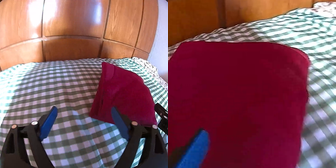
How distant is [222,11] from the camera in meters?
0.53

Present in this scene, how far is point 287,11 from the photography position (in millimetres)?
622

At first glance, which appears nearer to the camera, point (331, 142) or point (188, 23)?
point (331, 142)

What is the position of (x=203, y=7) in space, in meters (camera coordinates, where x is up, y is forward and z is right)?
(0.237, 0.491, -0.159)

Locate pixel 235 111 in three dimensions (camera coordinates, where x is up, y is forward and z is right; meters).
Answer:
(-0.033, 0.208, -0.020)

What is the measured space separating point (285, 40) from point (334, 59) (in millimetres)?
134

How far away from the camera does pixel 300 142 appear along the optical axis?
0.621ft

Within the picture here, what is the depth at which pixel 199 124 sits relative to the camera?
0.20 m

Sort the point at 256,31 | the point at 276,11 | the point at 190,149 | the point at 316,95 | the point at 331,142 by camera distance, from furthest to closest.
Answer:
the point at 276,11
the point at 256,31
the point at 316,95
the point at 331,142
the point at 190,149

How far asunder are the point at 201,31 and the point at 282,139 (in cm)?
46.6

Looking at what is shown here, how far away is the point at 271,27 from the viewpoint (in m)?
0.49

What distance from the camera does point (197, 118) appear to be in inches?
8.04

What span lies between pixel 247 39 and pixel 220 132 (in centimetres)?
29.4

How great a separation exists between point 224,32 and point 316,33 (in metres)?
0.27

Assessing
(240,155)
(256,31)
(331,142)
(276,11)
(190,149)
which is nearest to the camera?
(190,149)

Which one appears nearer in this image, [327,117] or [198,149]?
[198,149]

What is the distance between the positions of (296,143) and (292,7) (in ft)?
1.91

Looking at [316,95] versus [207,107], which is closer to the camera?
[207,107]

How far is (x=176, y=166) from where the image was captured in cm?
7.4

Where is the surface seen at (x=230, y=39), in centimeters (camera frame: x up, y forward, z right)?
(11.2, 42.9, -5.7)

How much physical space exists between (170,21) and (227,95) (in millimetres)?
387

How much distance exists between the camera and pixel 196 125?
197 mm

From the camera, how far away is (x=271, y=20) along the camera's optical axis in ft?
1.75
